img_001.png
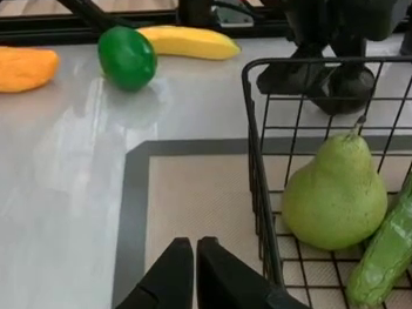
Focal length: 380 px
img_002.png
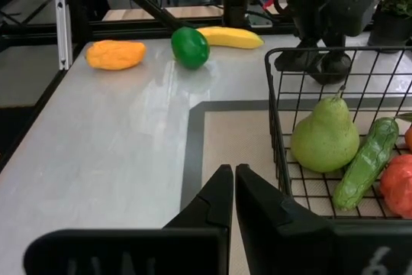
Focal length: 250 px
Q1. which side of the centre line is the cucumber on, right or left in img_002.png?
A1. Right.

